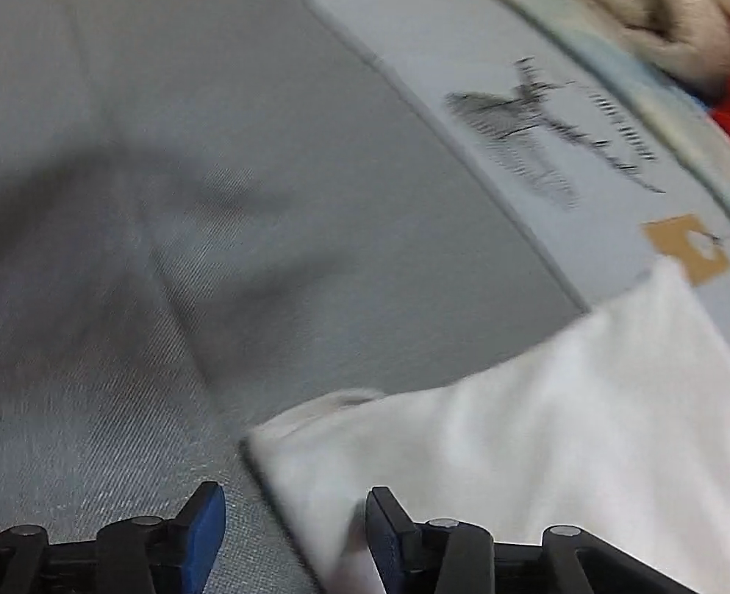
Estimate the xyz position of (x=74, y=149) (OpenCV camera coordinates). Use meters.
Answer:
(-0.142, -0.079, 0.242)

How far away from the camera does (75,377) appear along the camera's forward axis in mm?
173

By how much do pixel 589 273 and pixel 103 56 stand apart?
13.04 inches

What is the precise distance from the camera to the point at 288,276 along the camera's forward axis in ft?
0.766

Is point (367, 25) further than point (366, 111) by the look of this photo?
Yes

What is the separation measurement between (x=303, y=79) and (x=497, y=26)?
33.1 cm

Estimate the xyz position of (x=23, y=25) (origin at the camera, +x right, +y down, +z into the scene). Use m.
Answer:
(-0.236, -0.209, 0.308)

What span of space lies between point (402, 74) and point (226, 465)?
32.2 cm

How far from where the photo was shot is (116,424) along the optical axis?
16.8cm

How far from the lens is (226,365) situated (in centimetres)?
19.7

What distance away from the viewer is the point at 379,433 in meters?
0.193

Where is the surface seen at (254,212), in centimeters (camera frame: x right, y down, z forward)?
(-5.0, -4.0, 25.1)

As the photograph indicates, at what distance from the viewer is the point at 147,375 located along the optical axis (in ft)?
0.603

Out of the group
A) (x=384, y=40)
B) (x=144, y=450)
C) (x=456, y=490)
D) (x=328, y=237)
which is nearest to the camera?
(x=144, y=450)

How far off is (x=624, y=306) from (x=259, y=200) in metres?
0.190

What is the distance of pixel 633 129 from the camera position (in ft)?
1.667

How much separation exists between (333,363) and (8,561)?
153mm

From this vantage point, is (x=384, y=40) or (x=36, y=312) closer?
(x=36, y=312)

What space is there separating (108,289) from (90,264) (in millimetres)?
15

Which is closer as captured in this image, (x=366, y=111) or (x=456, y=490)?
(x=456, y=490)

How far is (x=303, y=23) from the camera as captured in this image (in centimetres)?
40.1

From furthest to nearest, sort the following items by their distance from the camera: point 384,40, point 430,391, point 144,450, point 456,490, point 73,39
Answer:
point 384,40 → point 73,39 → point 430,391 → point 456,490 → point 144,450

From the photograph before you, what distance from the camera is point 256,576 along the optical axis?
0.503ft
